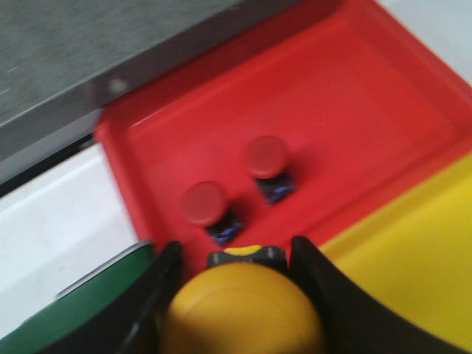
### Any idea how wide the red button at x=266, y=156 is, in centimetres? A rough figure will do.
approx. 4 centimetres

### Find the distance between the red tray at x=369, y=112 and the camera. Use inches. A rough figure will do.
approx. 15 inches

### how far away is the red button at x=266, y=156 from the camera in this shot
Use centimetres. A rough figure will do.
approx. 29 centimetres

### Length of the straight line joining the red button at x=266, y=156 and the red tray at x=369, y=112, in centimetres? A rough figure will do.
approx. 15 centimetres

